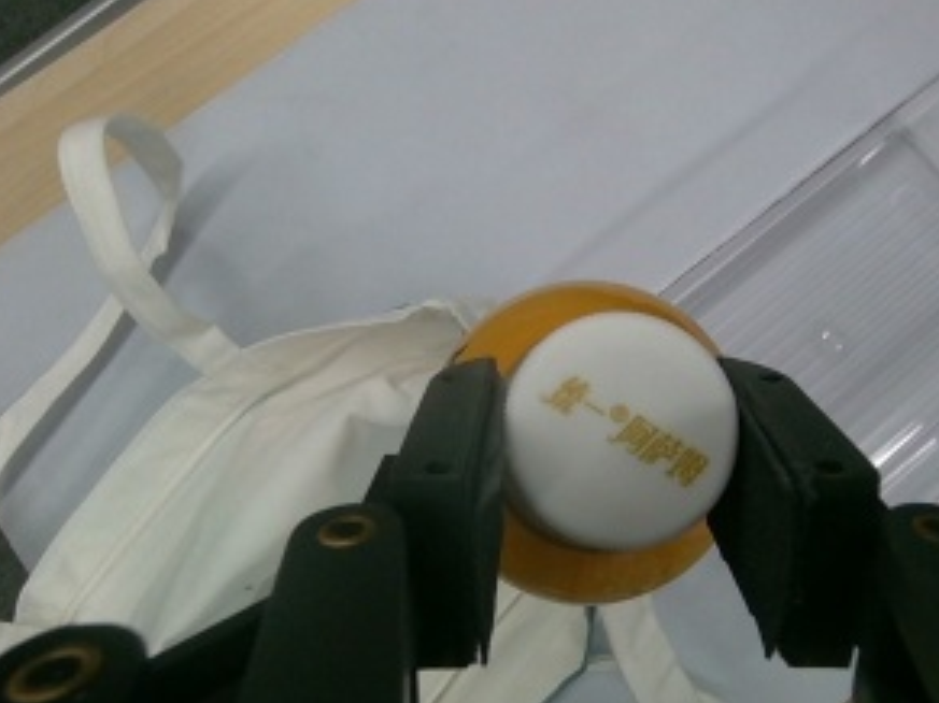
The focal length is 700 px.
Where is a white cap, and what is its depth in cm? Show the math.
Pixel: (621, 417)
Opposite edges: (619, 314), (619, 549)
Size in pixels = 549 - 314 = 235 px
Actual size ≈ 3.0 cm
Depth = focal length × actual size / size in pixels = 700 × 3.0 / 235 = 8.9 cm
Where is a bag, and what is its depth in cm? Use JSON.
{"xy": [256, 453], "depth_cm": 32.1}
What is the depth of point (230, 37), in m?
0.433
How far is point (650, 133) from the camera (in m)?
0.417
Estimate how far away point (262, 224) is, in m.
0.405
